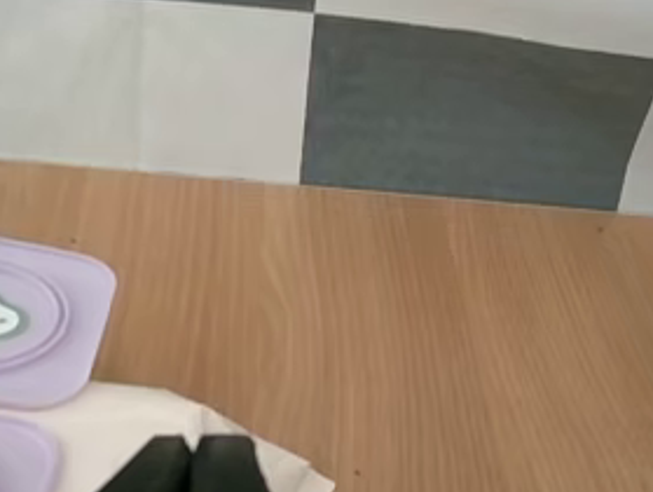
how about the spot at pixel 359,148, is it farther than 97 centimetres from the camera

No

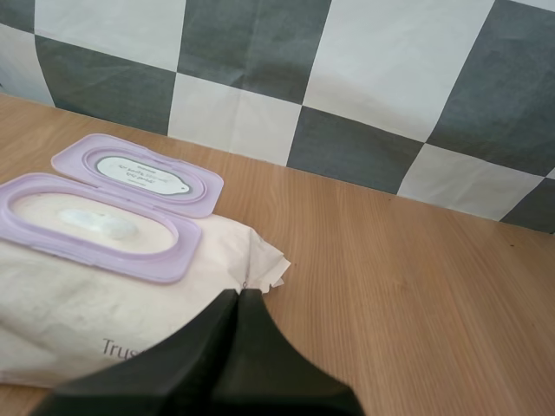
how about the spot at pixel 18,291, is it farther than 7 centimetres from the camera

Yes

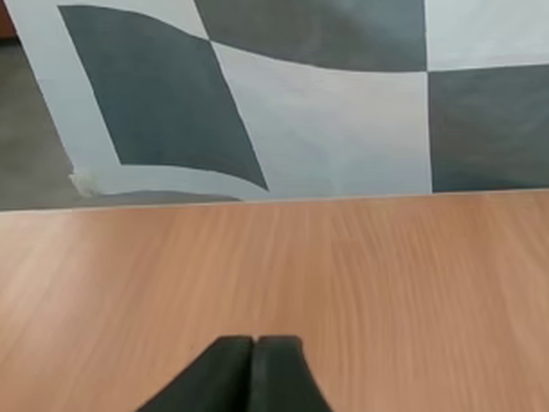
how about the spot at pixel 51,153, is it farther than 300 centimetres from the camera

No

